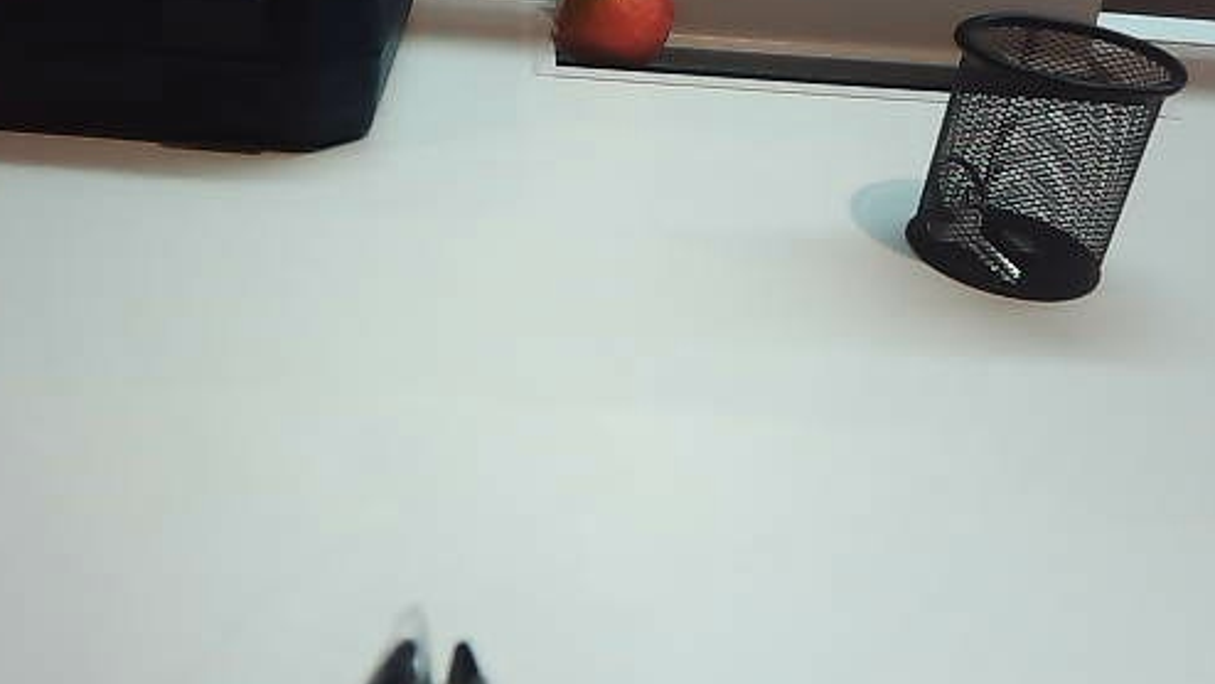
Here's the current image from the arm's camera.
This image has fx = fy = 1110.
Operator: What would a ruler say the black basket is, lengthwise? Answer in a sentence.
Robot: It comes to about 12.3 cm.
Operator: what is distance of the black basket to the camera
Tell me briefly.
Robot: About 44.2 cm from the camera.
